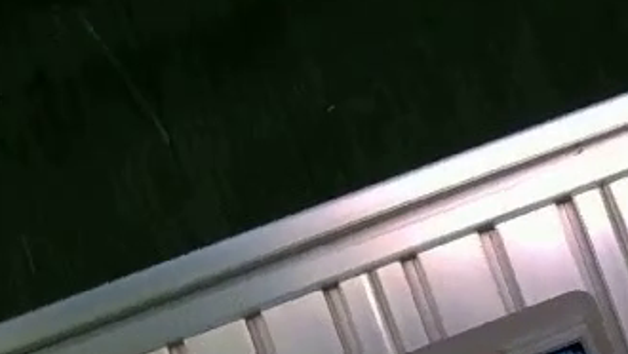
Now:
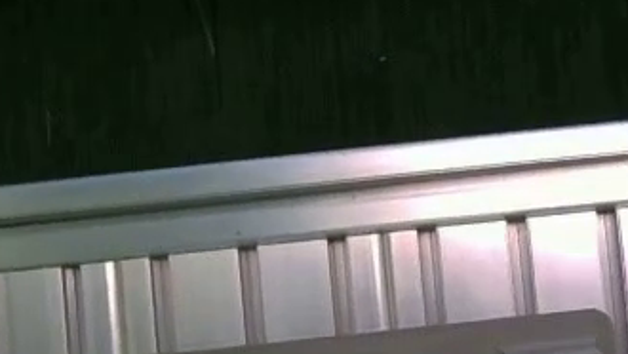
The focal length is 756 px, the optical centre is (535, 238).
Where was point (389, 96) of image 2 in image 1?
[346, 143]
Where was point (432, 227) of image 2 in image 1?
[413, 254]
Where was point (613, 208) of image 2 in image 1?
[569, 196]
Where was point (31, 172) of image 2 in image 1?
[23, 301]
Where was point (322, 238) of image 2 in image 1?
[317, 290]
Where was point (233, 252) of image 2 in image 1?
[240, 322]
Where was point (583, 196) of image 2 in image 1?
[540, 193]
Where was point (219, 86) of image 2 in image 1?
[183, 174]
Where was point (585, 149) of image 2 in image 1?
[531, 151]
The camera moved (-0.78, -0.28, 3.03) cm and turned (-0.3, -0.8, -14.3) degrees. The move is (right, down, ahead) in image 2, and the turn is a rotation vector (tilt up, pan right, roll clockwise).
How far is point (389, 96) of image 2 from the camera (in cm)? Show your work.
In image 1: (346, 143)
Lens distortion: small
Without the rotation = (346, 143) rotated by (0.3, 0.8, 14.3) degrees = (387, 97)
Parallax in x = 387 - 389 = -2 px, too small to triangulate
Depth by eye: about 113.1 cm
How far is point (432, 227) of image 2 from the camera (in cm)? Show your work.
In image 1: (413, 254)
Lens distortion: small
Without the rotation = (413, 254) rotated by (0.3, 0.8, 14.3) degrees = (424, 221)
Parallax in x = 424 - 432 = -8 px, too small to triangulate
Depth by eye: about 33.2 cm
